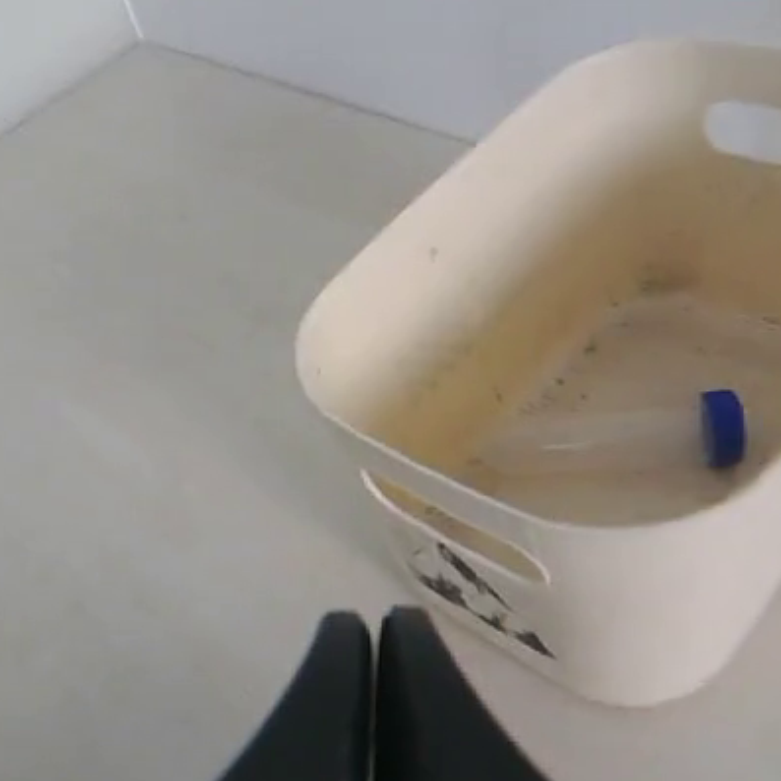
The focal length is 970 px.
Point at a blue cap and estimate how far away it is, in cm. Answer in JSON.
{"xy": [724, 437], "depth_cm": 43.6}
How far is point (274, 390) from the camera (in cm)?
55.4
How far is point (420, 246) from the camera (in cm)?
39.4
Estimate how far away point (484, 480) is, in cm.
46.4
